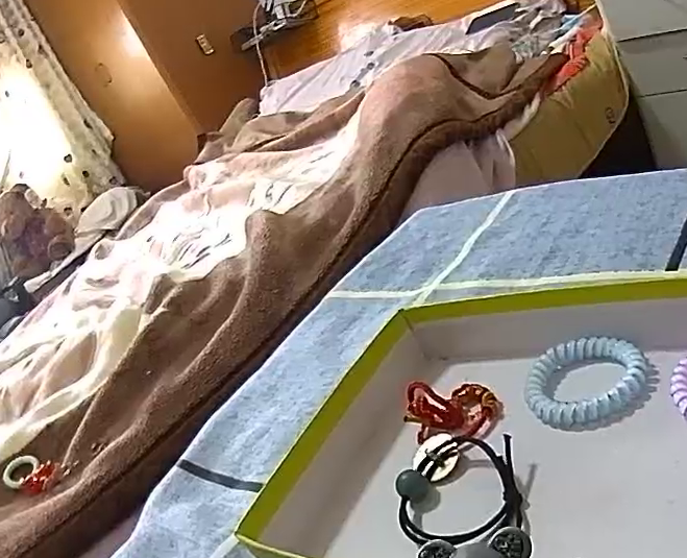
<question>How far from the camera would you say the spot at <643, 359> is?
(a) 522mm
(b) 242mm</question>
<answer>b</answer>
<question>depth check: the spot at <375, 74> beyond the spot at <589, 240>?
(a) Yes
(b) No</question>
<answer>a</answer>
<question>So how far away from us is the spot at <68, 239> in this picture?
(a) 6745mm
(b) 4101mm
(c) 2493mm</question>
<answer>c</answer>
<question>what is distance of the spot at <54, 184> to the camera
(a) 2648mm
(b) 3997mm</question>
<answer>a</answer>
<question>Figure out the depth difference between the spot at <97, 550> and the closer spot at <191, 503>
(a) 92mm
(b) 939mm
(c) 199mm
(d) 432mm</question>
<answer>c</answer>
